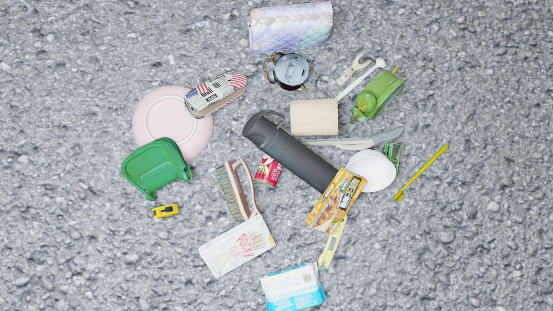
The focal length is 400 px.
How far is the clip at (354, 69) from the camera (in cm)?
98.0
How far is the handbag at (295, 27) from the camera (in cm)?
93.2
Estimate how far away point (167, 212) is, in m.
0.88
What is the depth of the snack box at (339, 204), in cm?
89.4
